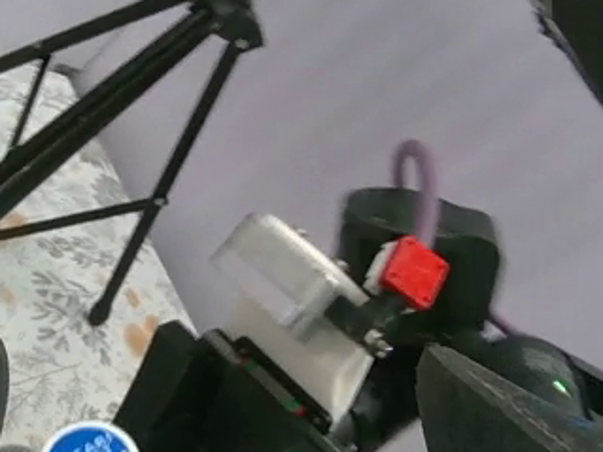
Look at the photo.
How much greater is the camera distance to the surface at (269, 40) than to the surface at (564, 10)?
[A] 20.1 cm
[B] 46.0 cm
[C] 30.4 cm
B
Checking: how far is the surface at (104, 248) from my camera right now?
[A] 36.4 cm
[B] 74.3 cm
B
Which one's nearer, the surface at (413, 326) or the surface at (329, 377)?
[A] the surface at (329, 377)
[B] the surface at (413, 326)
A
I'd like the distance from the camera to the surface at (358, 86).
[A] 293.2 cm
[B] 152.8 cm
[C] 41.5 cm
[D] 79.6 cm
D
